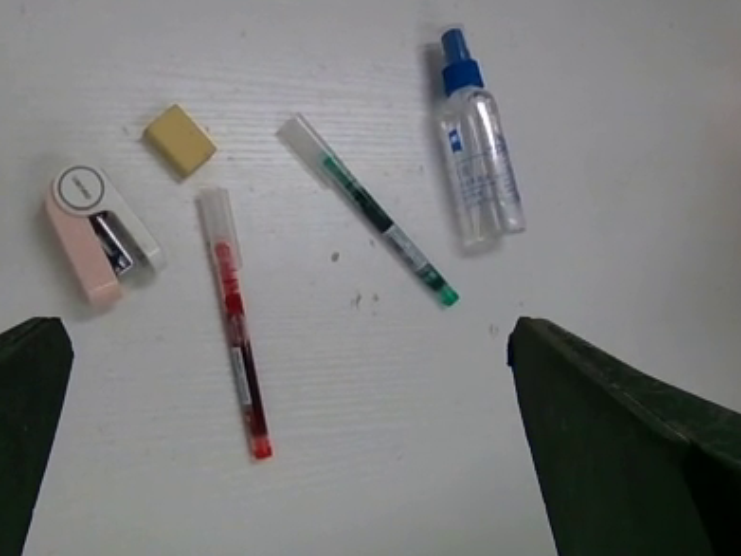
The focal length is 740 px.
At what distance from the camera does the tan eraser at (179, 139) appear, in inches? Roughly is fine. 15 in
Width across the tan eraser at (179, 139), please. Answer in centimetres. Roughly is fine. 3 cm
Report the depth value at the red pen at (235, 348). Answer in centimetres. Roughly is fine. 38 cm
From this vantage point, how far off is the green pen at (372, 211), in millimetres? 418 mm
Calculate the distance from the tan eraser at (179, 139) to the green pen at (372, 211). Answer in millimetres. 114 mm
